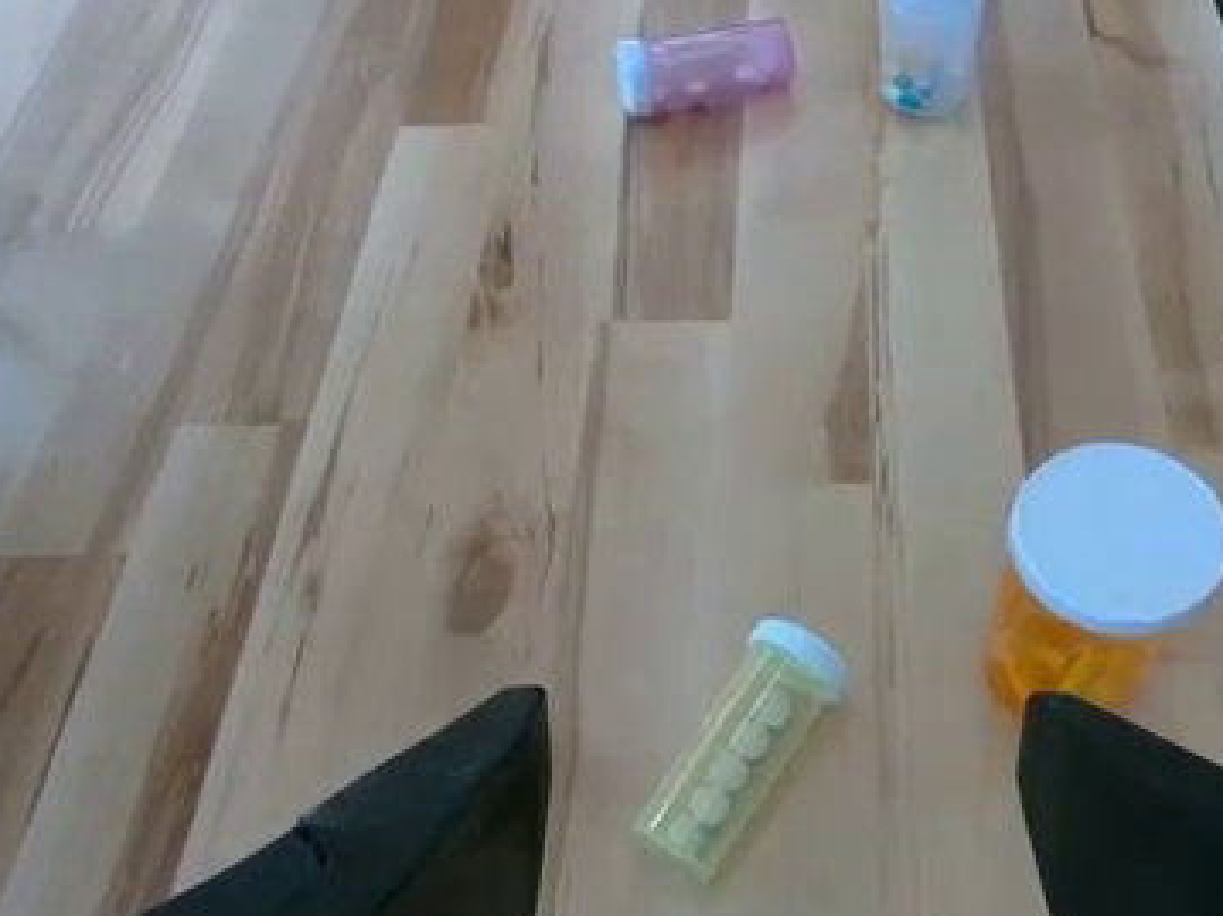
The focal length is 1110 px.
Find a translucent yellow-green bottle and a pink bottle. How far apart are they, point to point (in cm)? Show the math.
Translucent yellow-green bottle: at (792, 675), depth ≈ 29.2 cm
Pink bottle: at (703, 69), depth ≈ 40.3 cm
Difference across the image ≈ 21.1 cm
Depth difference = 40.3 - 29.2 = 11.1 cm
Distance = √(difference across the image² + depth difference²) = √(21.1² + 11.1²) = 23.8 cm
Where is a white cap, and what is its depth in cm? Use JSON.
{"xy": [1119, 522], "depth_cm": 23.4}
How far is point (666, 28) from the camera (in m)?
0.441
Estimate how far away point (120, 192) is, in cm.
41.2
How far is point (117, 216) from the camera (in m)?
0.404
